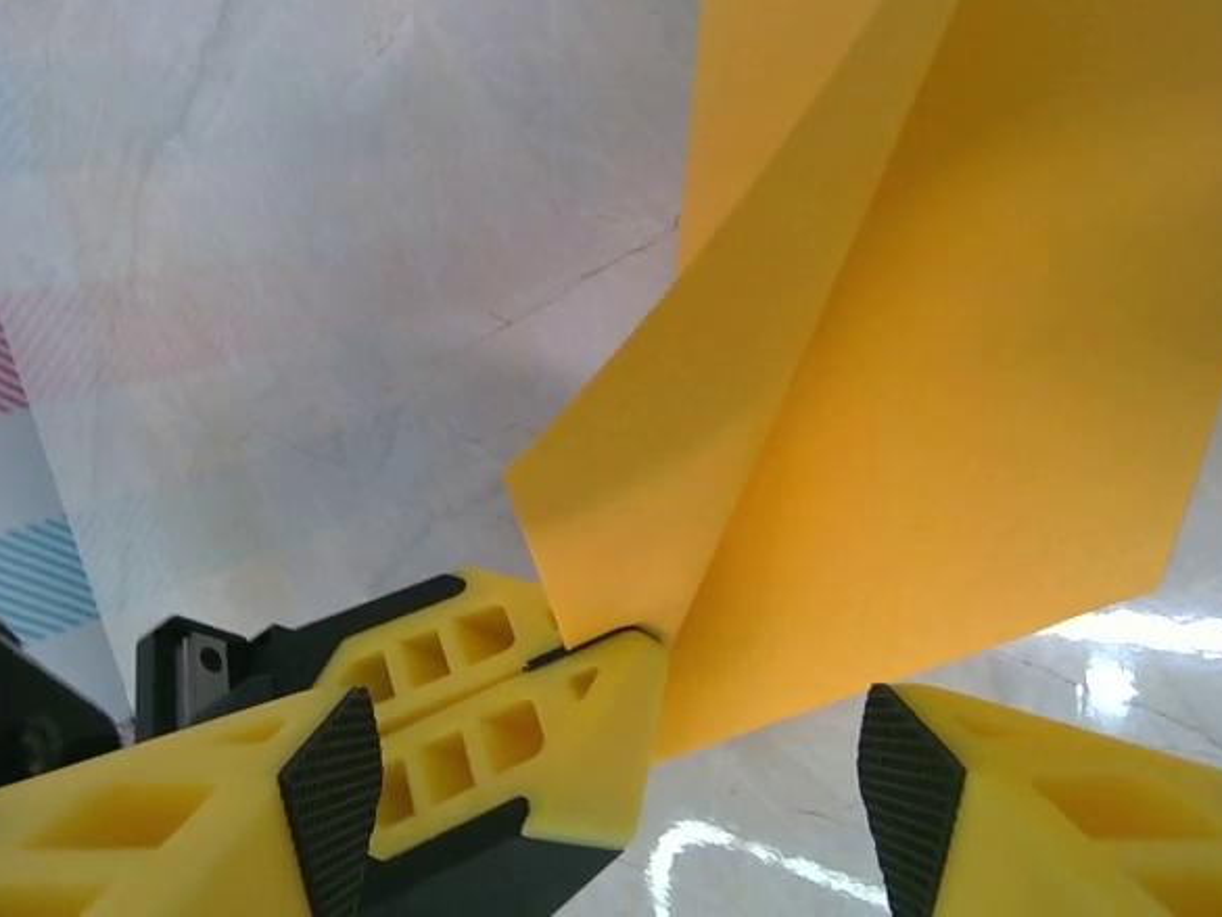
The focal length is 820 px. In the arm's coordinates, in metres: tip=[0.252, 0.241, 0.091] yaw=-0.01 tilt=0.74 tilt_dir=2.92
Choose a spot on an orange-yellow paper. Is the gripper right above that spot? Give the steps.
Orange-yellow paper: pixel (974, 468)
Spot straight below the gripper: (906, 507)
Error right in the picture ≈ 0.010 m
Error up in the picture ≈ 0.010 m
Picture right, in the arm's axes = (cos(yaw), sin(yaw)) = (cos(-0.01), sin(-0.01)) = (1.000, -0.010)
Picture up, in the arm's axes = (-sin(yaw), cos(yaw)) = (0.010, 1.000)
Move = error right * picture right + error up * picture up = 0.010 * (1.000, -0.010) + 0.010 * (0.010, 1.000) = (0.010, 0.010) m
Goal = tip + move = (0.252, 0.241) + (0.010, 0.010) = (0.262, 0.251) m
Length of the move = sqrt(0.010^2 + 0.010^2) = 0.014 m
Lined up (within 0.02 m)? 0.014 < 0.02, so yes
